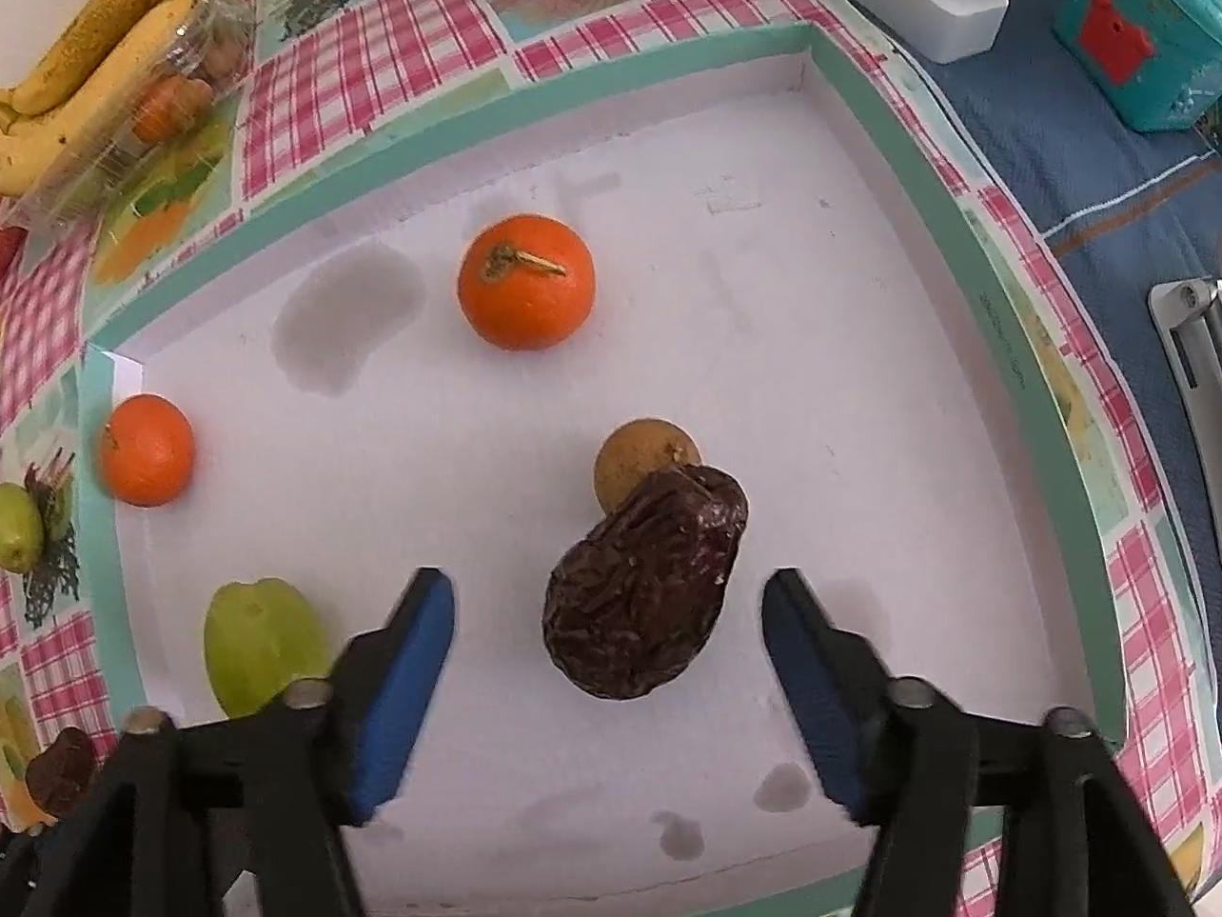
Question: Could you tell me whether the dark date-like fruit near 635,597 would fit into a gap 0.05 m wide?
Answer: yep

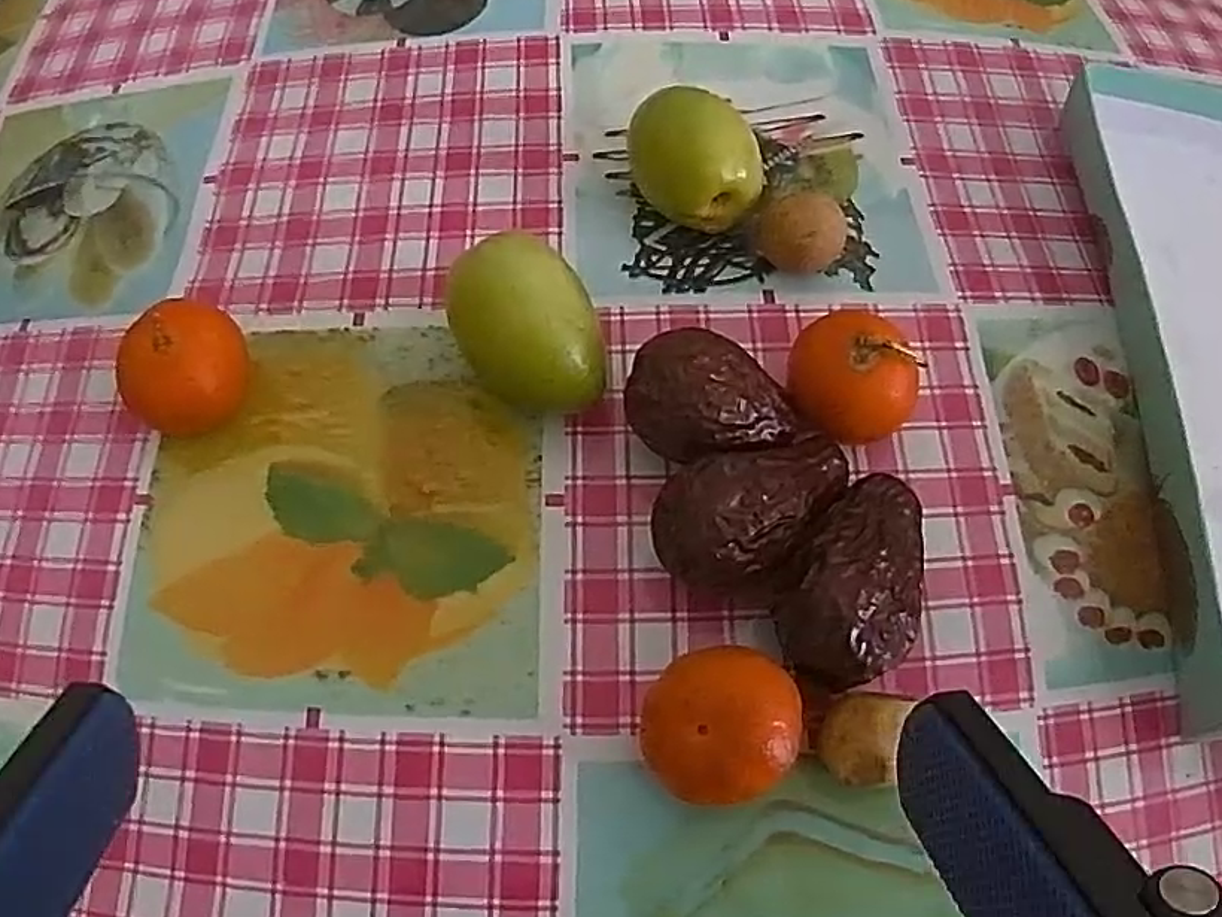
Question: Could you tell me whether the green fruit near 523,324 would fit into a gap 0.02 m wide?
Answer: nope

